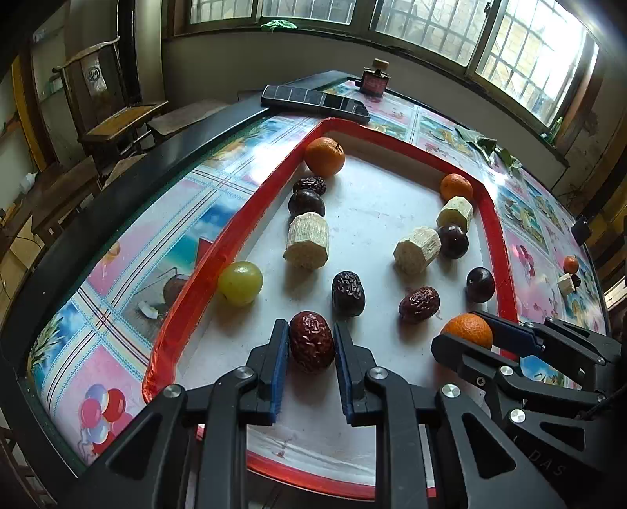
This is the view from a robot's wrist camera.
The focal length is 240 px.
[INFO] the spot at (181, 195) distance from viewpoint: 0.180 m
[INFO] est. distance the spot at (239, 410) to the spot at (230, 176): 0.192 m
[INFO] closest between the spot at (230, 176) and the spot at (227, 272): the spot at (227, 272)
